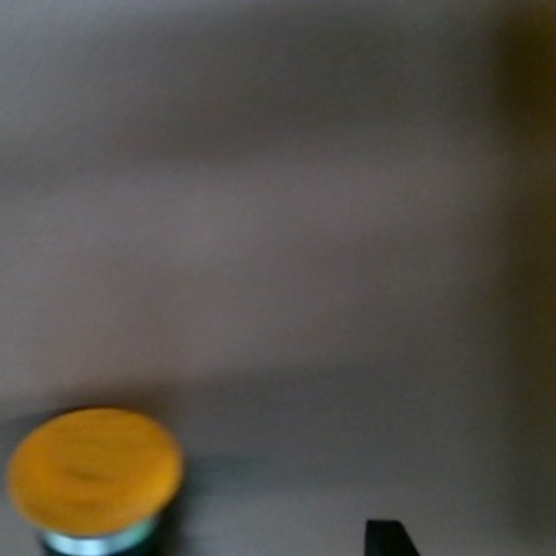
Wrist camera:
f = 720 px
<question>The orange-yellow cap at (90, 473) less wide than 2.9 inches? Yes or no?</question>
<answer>yes</answer>
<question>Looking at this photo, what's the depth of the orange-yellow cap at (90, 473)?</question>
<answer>6 inches</answer>
